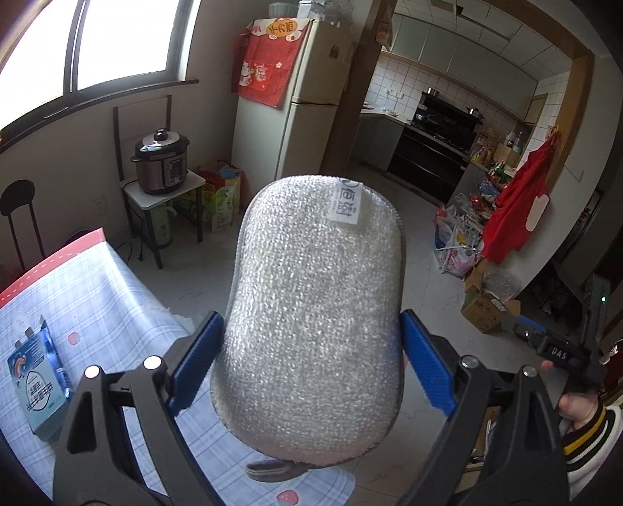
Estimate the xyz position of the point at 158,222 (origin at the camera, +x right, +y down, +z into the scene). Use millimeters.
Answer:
(-868, -155, 1154)

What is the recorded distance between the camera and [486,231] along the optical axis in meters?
1.522

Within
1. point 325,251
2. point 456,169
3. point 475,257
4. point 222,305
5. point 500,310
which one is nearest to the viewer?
point 325,251

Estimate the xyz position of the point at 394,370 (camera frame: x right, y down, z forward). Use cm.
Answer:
(3.5, 5.1, 8.7)

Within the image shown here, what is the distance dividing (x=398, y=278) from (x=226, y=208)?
1490 millimetres

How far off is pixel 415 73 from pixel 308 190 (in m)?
3.642

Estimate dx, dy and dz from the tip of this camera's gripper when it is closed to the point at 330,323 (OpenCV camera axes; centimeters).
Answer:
(0.8, -0.6, -3.8)

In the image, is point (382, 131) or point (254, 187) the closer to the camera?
point (254, 187)

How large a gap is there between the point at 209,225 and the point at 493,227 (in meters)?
2.013

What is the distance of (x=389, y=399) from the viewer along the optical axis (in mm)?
81

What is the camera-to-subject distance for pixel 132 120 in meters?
0.860

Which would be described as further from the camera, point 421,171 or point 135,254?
point 421,171

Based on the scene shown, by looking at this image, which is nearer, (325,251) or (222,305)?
(325,251)

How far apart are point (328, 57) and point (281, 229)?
1394 millimetres

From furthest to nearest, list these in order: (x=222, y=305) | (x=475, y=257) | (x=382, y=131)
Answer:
(x=382, y=131)
(x=475, y=257)
(x=222, y=305)

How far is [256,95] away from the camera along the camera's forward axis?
3.840 ft

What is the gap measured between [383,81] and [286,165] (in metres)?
2.644

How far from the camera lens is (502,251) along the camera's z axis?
1.295 meters

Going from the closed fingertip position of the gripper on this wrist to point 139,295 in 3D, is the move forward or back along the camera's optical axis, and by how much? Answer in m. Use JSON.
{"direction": "forward", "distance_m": 0.169}

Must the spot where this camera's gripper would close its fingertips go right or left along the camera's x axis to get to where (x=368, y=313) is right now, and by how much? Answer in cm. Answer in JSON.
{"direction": "right", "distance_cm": 2.4}

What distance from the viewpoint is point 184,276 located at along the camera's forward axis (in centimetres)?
118.8

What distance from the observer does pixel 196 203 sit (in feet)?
4.057

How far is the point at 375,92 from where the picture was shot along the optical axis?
2884mm

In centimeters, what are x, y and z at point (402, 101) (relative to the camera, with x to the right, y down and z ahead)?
(128.2, -212.4, 275.9)

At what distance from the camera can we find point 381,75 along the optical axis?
2.686 metres

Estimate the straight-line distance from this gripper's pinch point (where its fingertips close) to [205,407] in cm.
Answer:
20.2

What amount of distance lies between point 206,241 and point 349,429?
151.2cm
